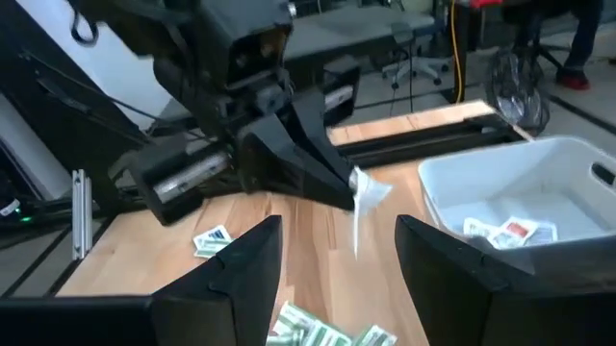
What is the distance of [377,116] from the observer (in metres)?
2.617

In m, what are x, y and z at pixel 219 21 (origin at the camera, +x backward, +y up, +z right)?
(-0.172, 0.084, -0.052)

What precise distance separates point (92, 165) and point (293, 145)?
50.5 centimetres

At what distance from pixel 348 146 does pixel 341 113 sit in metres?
0.331

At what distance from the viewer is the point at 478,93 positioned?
224.5cm

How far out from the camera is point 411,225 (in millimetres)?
93

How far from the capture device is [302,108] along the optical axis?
0.689 ft

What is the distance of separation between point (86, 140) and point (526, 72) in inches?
83.09

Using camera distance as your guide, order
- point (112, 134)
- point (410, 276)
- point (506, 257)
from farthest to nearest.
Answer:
point (112, 134) > point (506, 257) > point (410, 276)

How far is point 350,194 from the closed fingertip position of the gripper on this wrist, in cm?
7.8

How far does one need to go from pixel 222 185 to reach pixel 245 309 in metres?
0.526

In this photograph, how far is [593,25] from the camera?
2186 millimetres

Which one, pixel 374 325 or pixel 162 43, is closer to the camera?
pixel 162 43

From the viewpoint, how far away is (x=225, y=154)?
7.98 inches

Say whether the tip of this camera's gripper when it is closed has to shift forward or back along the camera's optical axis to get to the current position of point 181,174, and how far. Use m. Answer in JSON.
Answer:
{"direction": "forward", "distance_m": 0.074}

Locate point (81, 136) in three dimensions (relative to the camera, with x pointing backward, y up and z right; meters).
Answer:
(-0.503, 0.058, -0.380)

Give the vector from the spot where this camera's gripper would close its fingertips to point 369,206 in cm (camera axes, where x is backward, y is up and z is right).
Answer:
(-7.3, -0.1, 2.2)

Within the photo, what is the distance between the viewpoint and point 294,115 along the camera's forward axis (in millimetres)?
209

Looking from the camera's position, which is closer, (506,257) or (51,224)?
(506,257)

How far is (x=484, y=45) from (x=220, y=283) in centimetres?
374.3

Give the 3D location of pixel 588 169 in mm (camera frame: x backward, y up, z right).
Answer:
(-355, 3, 317)

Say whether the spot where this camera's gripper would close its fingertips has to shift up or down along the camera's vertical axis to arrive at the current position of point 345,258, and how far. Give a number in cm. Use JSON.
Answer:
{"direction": "down", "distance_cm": 9.1}

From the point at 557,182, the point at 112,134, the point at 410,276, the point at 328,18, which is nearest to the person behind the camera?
the point at 410,276

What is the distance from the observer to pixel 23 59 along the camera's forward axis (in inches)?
17.22

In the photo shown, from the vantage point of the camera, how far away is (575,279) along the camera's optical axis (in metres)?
0.304

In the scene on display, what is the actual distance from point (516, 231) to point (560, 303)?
0.386 m
